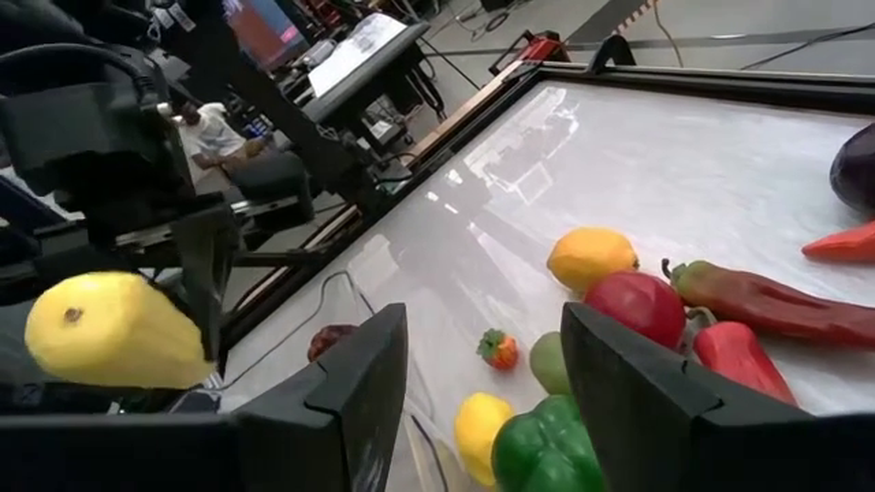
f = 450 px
Input: Is a rightward move in the image the correct choice for getting from the small strawberry at pixel x=496, y=349 to the orange carrot?
(A) no
(B) yes
Output: B
Input: Is the list [the orange carrot, the small strawberry at pixel x=496, y=349] already sorted by image x from largest to smallest, with x growing rightward?
(A) yes
(B) no
Output: A
Input: If a scanner read this picture from top to bottom, which of the orange carrot or the small strawberry at pixel x=496, y=349 would get scanned last?
(A) the orange carrot
(B) the small strawberry
Output: B
